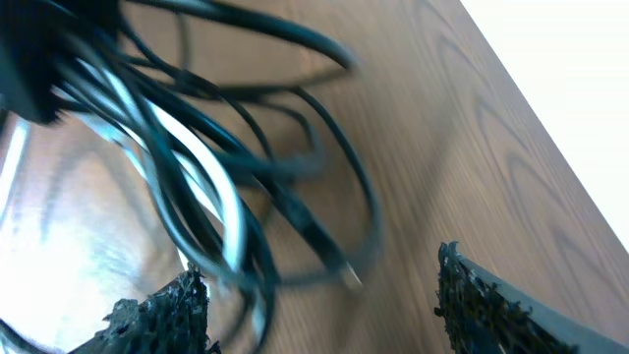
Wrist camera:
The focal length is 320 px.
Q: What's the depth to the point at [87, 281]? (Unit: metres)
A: Maybe 0.221 meters.
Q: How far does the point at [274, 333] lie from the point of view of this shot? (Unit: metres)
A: Roughly 0.246 meters.
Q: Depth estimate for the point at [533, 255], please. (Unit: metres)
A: I'd estimate 0.362 meters.
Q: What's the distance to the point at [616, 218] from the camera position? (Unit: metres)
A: The depth is 0.419 meters.
